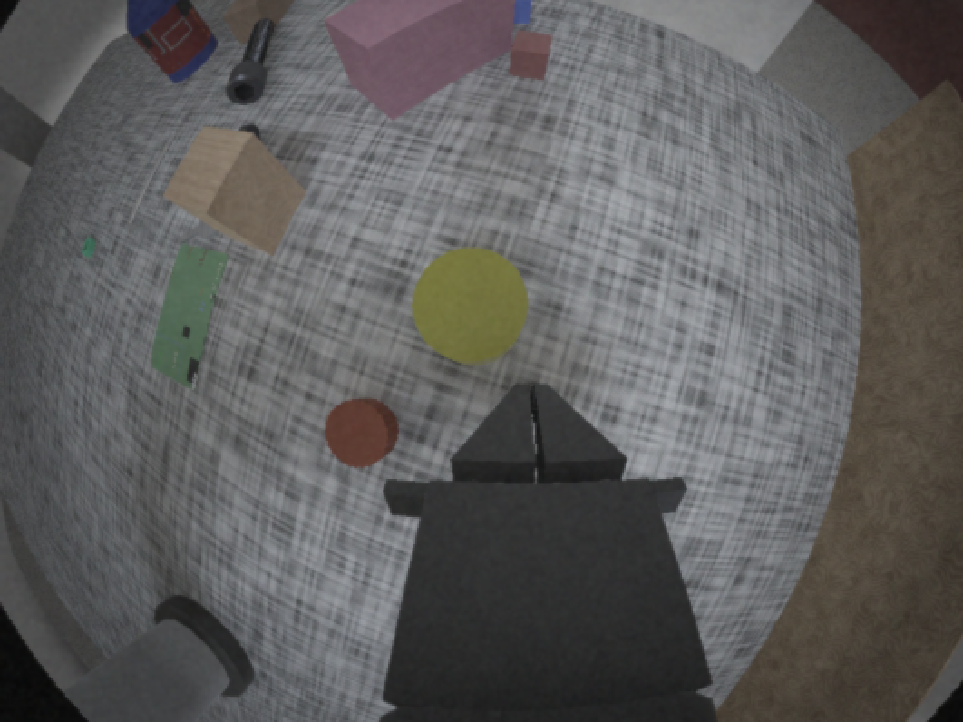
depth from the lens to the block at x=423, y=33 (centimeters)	15
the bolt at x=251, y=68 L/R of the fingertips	left
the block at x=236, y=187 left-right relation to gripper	left
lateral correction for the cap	left
